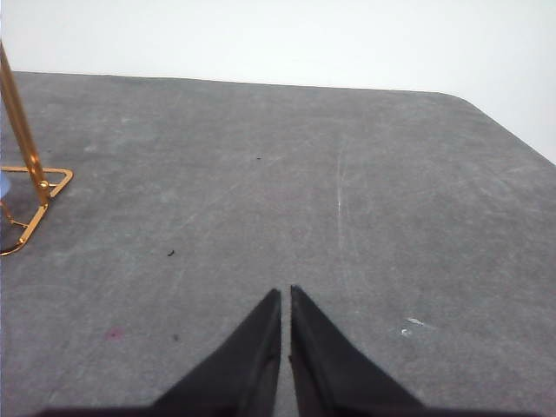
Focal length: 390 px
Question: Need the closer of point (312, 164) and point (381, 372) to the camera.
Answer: point (381, 372)

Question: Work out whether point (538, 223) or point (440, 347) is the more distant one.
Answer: point (538, 223)

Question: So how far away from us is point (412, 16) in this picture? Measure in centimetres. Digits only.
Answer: 64.1

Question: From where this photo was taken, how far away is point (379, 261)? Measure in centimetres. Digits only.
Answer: 31.9

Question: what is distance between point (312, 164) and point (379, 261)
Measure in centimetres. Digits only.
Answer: 16.9

